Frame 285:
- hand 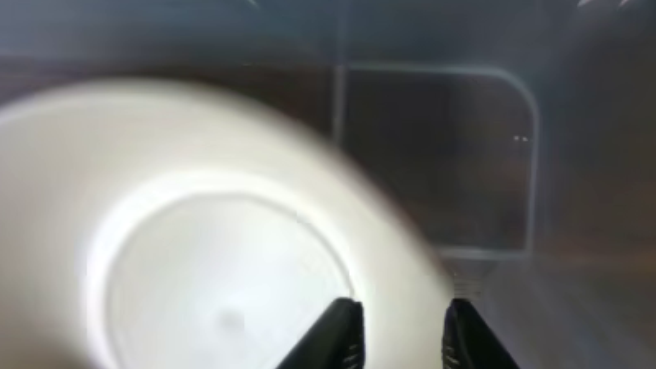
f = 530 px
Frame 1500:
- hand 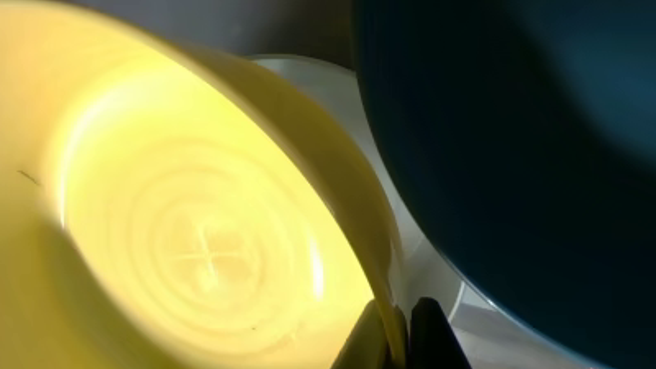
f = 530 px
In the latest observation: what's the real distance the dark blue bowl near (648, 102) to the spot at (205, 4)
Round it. Around 17 cm.
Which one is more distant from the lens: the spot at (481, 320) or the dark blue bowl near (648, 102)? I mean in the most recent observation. I think the spot at (481, 320).
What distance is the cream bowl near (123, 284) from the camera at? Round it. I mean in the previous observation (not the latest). Roughly 18 cm from the viewpoint.
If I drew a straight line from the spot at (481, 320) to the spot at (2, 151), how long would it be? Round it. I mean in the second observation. About 18 cm.
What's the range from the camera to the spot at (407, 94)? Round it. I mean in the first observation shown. Estimated at 20 cm.
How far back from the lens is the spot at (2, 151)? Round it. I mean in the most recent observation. About 13 cm from the camera.
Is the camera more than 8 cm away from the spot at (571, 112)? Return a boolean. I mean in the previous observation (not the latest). true
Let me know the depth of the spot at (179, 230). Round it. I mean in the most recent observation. Around 14 cm.
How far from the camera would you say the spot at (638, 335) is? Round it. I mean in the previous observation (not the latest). Its depth is about 19 cm.
